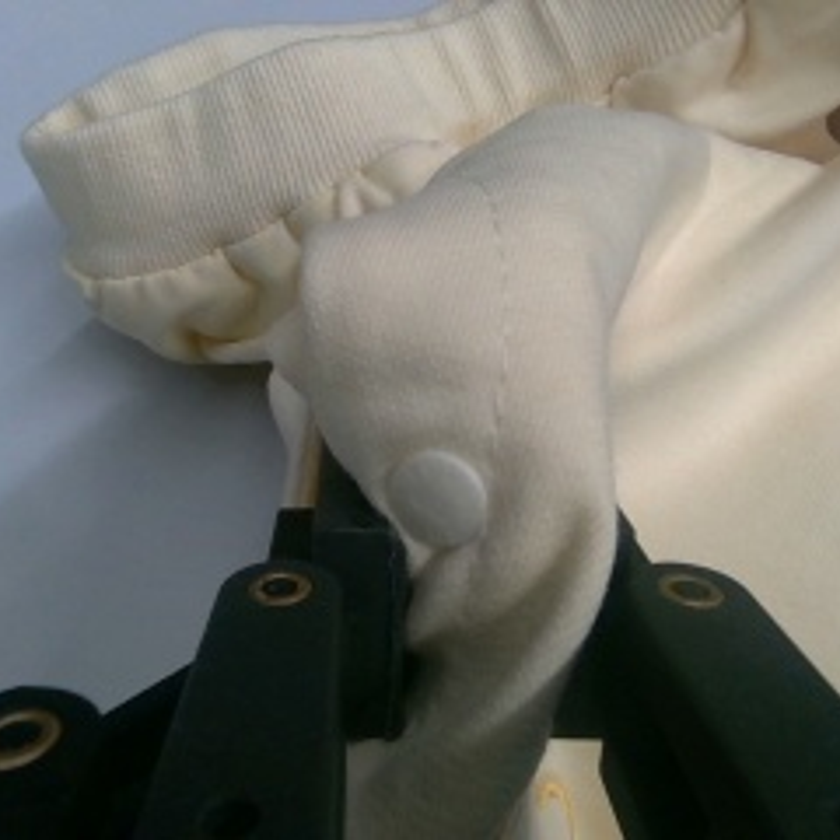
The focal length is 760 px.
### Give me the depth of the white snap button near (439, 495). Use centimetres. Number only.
7.8

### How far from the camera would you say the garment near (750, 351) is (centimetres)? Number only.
12.8

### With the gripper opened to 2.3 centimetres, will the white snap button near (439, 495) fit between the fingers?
Yes

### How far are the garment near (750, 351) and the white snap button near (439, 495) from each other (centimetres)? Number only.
7.8

